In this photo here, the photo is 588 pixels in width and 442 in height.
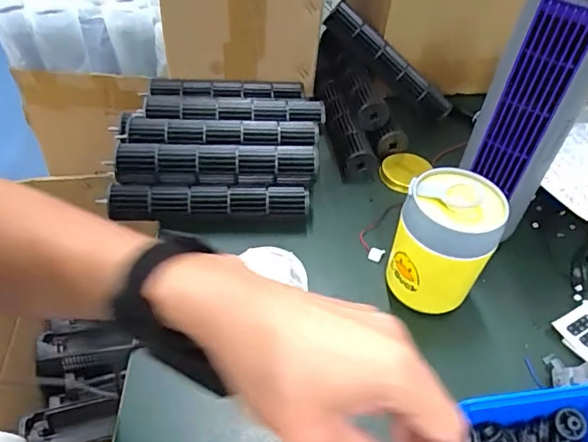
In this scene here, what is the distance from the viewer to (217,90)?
742 mm

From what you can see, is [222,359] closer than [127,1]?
Yes

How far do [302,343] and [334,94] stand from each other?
63.8 cm

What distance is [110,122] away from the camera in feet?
4.311

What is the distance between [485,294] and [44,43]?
1111 mm

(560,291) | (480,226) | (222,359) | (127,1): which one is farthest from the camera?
(127,1)

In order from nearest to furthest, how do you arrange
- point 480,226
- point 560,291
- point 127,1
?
1. point 480,226
2. point 560,291
3. point 127,1

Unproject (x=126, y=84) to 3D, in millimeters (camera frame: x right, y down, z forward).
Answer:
(-414, -337, 1224)

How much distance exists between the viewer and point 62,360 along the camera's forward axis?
102.8cm

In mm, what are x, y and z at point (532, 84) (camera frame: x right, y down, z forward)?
(224, -128, 465)

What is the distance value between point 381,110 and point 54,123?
3.245ft

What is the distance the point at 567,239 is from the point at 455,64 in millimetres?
343

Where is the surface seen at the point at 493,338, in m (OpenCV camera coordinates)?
(0.205, 0.121, 0.509)

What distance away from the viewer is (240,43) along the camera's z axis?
72.6cm

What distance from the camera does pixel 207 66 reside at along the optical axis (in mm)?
777

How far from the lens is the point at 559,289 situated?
22.18 inches

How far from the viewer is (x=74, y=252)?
0.283 m

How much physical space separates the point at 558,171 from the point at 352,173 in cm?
25.2

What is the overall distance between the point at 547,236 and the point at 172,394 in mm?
485

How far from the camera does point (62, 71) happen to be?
1208 mm

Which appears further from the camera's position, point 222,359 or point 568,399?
point 568,399

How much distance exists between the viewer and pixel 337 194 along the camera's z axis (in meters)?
0.651

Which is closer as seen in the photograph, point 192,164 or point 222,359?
point 222,359
